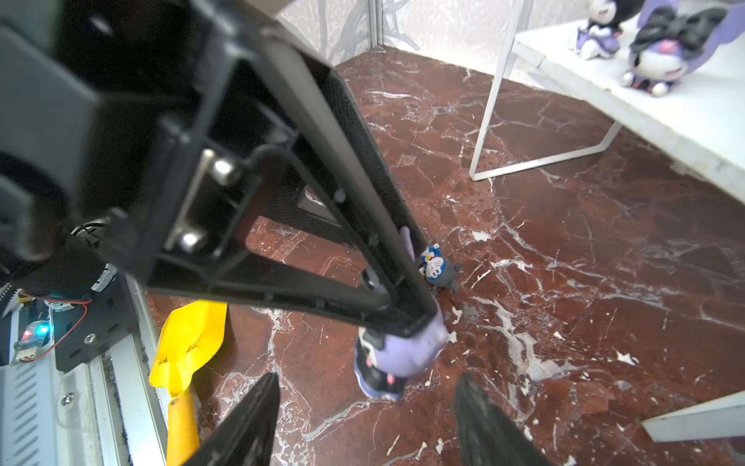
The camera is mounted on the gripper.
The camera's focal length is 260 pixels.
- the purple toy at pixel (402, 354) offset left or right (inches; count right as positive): 0.6
